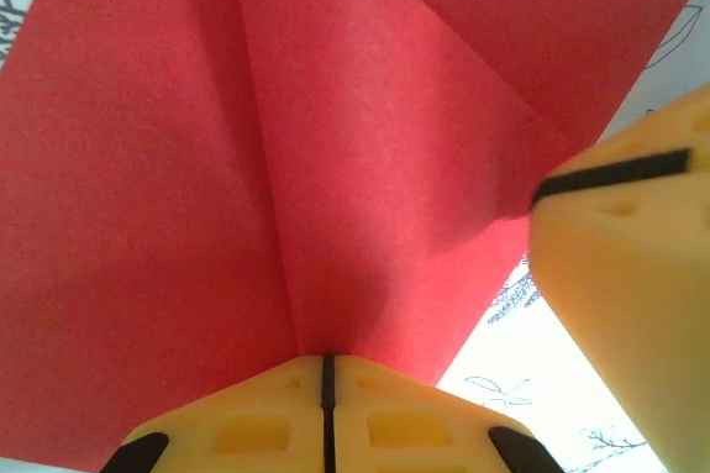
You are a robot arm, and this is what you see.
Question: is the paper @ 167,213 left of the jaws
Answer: yes

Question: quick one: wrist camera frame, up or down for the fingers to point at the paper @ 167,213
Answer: up

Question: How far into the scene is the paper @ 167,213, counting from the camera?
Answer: 0.076 metres

